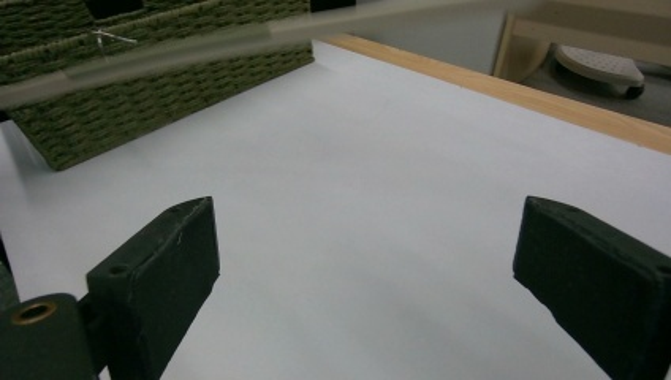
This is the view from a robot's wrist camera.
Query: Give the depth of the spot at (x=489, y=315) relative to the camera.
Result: About 22.5 cm.
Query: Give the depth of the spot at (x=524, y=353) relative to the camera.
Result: About 20.6 cm.
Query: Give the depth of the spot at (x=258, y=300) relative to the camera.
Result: About 24.5 cm.
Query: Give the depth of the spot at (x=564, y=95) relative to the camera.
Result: About 157.5 cm.
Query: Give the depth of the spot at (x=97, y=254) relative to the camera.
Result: About 28.5 cm.
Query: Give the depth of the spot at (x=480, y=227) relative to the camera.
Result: About 28.0 cm.
